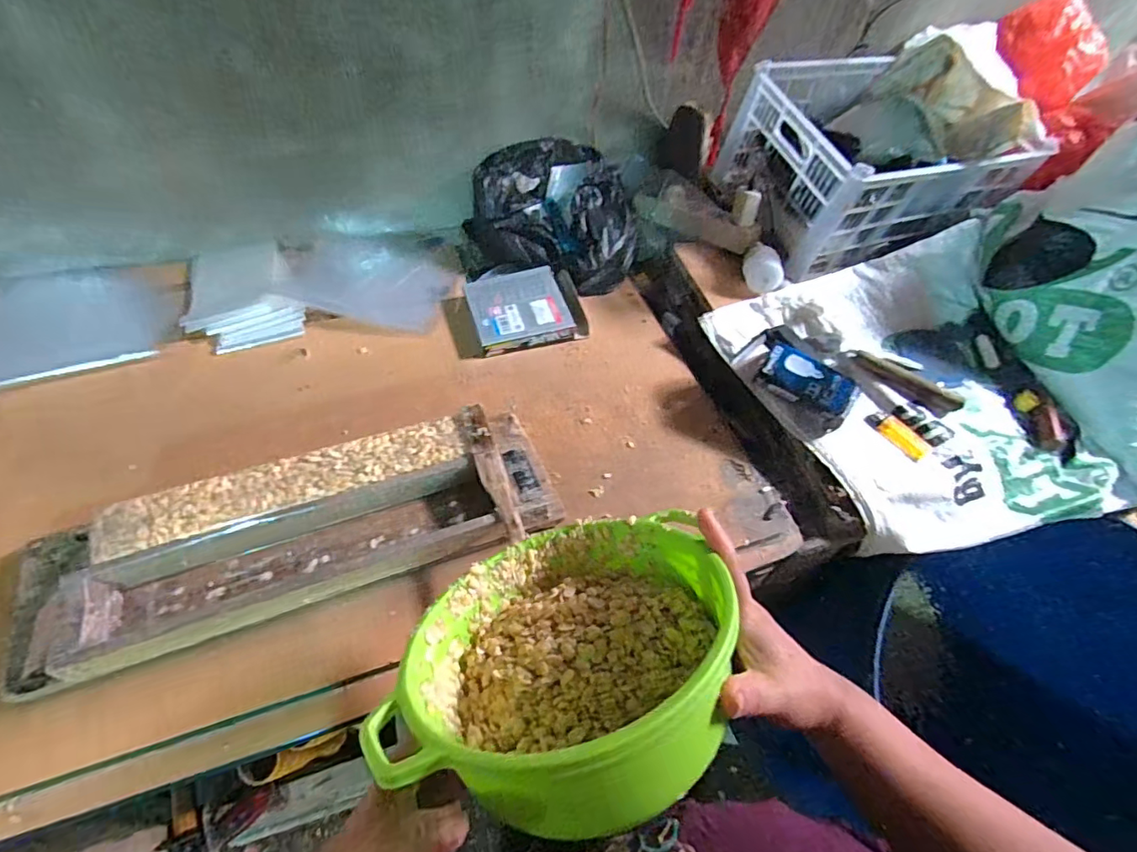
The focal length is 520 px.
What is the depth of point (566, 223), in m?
0.79
